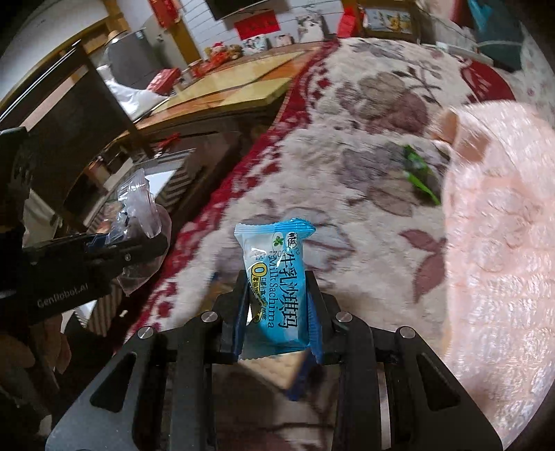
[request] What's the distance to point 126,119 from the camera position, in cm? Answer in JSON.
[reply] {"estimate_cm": 45.6}
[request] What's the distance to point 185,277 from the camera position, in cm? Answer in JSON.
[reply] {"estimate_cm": 23.6}
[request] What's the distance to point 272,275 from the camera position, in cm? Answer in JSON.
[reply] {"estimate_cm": 10.3}
